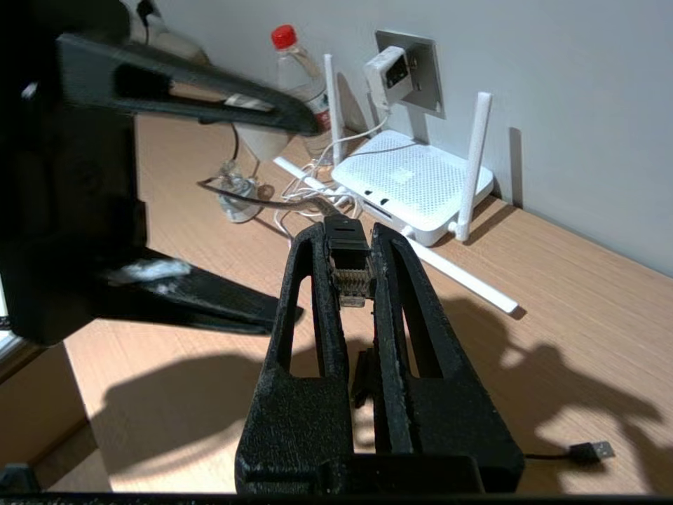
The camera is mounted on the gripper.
the white adapter located at 387,71 vs the point at 106,184, which is further away
Answer: the white adapter located at 387,71
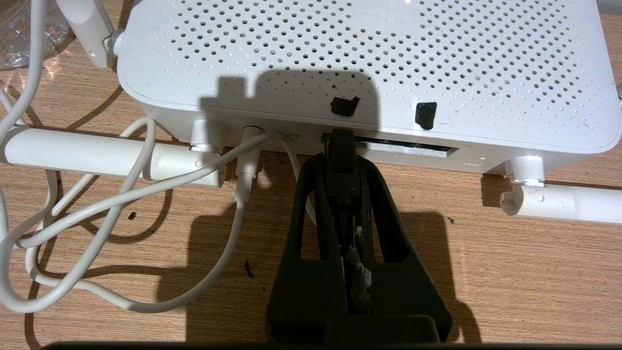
the point at 403,208 vs the point at 152,146, which is further away
Answer: the point at 403,208
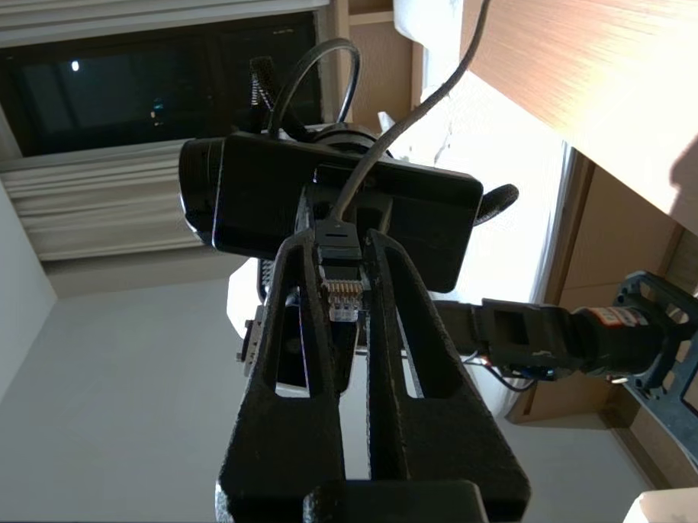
the point at 669,120 vs the point at 679,239, which is further away
Answer: the point at 679,239
